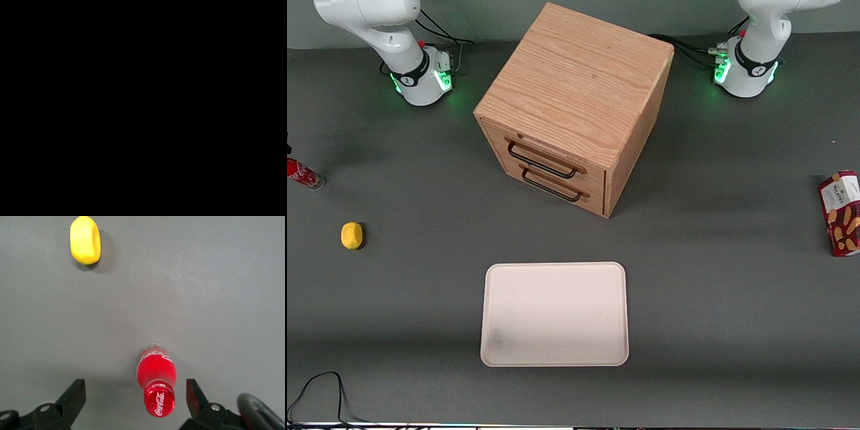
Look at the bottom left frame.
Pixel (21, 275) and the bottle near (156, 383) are 33.7 cm apart.
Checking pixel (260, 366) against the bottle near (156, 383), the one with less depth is the bottle near (156, 383).
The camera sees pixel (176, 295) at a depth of 32.7 cm.
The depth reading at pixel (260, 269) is 32.5 cm.
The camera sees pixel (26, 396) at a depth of 33.3 cm.
